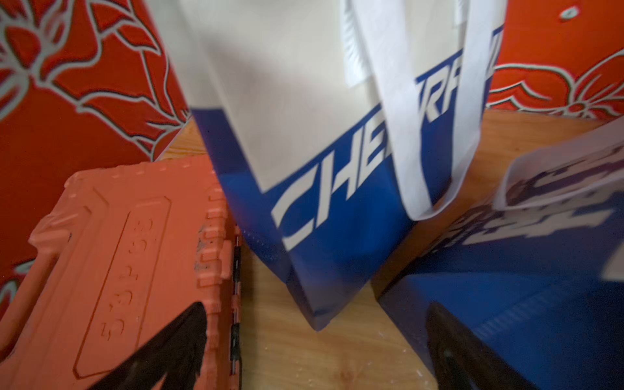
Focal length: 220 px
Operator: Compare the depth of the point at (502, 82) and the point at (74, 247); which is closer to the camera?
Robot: The point at (74, 247) is the nearer one.
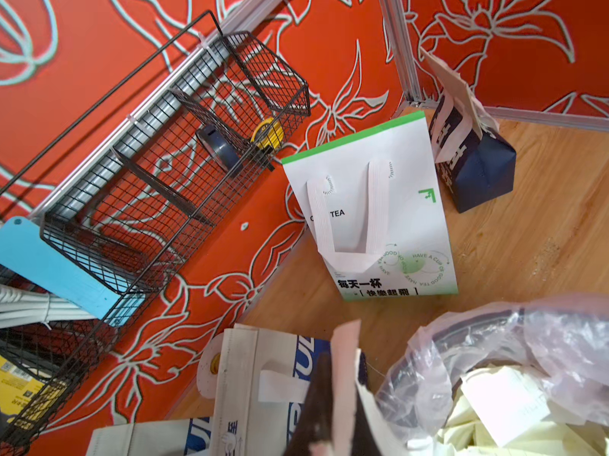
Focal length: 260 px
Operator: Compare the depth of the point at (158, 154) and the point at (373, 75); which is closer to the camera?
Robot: The point at (158, 154) is the nearer one.
